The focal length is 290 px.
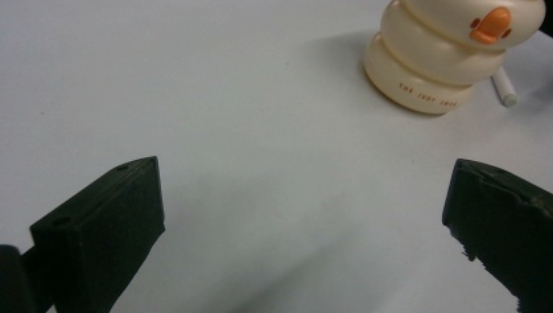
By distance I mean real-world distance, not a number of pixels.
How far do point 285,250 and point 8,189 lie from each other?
0.142 meters

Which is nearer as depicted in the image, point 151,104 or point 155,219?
point 155,219

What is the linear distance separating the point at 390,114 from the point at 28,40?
281 millimetres

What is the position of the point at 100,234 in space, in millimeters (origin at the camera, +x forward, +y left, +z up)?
(61, 38, -17)

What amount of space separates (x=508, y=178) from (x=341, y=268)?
0.340 feet

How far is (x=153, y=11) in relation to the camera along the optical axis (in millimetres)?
258

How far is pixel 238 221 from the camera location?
0.516 ft

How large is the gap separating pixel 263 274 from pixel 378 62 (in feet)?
0.639

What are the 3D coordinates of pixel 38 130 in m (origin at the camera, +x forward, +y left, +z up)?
(0.163, 0.136, 0.015)

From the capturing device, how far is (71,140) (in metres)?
0.163

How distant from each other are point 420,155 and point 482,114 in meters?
0.113

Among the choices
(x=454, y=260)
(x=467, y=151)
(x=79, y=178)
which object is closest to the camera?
(x=79, y=178)

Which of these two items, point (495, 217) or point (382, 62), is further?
point (382, 62)

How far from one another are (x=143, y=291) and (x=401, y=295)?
5.14 inches

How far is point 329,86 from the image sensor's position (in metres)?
0.249

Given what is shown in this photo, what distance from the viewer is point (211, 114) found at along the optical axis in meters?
0.200

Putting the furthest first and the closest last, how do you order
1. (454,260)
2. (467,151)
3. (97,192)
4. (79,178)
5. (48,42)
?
(467,151) > (48,42) > (454,260) > (79,178) > (97,192)

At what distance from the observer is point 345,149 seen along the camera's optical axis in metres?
0.208

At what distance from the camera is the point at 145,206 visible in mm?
76

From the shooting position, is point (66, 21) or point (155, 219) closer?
point (155, 219)

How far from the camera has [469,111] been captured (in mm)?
277

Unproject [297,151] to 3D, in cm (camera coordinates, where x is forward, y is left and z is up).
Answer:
(19.7, -1.4, 0.4)

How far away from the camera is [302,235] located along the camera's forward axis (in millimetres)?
161
